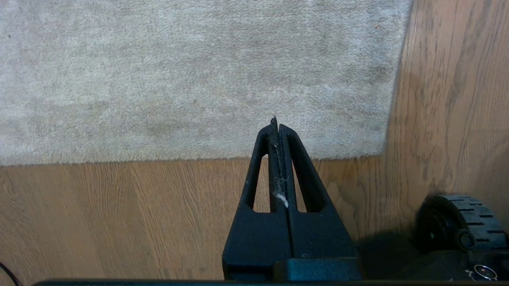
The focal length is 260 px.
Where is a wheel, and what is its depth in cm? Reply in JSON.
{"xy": [455, 217], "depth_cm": 43.6}
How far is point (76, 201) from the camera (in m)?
0.560
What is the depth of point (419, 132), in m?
0.469
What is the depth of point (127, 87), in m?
0.448
